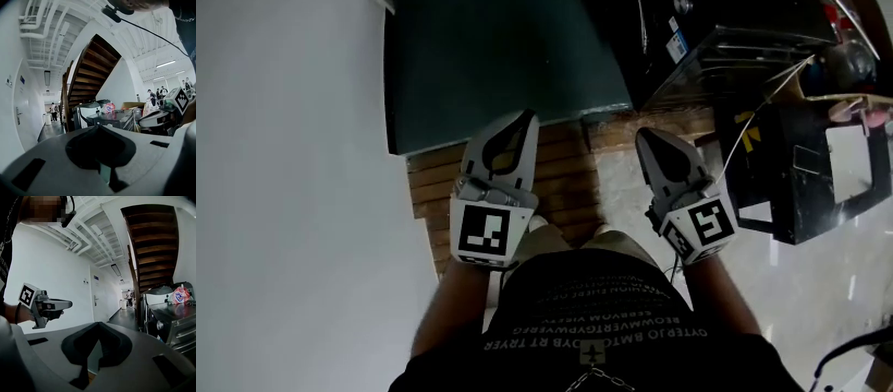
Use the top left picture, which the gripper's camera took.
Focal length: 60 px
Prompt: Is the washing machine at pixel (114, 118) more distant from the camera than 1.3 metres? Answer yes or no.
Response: no

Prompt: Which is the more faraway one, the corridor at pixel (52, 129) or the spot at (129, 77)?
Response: the corridor at pixel (52, 129)

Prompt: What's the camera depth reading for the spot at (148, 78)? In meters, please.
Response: 3.65 metres

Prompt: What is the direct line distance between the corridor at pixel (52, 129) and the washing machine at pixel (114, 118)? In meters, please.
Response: 3.41 metres

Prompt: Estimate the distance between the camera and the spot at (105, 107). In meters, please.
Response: 1.04 metres

